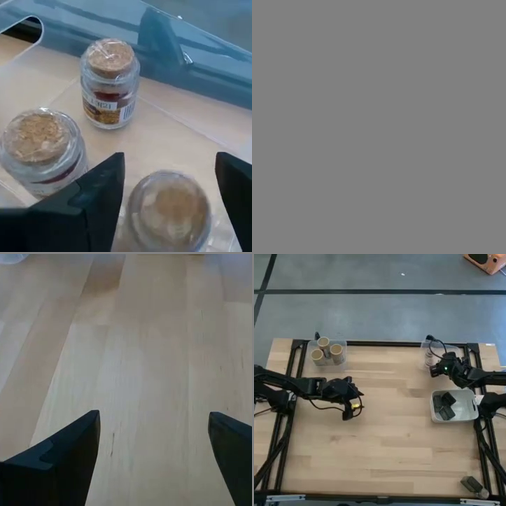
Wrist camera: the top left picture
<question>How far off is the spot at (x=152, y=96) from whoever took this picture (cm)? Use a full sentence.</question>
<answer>In this image, the depth of the spot at (x=152, y=96) is roughly 20.7 cm.</answer>
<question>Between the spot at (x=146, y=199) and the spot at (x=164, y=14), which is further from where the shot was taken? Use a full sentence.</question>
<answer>Of the spot at (x=164, y=14) and the spot at (x=146, y=199), the more distant from the viewpoint is the spot at (x=164, y=14).</answer>
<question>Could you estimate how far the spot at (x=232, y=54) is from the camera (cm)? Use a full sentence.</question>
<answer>The camera sees the spot at (x=232, y=54) at a depth of 18.4 cm.</answer>
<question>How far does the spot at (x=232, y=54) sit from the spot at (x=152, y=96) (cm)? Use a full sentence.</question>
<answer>The spot at (x=152, y=96) and the spot at (x=232, y=54) are 7.8 cm apart.</answer>
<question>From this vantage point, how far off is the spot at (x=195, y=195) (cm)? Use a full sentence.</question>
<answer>Looking through the camera, the spot at (x=195, y=195) is about 9.6 cm away.</answer>
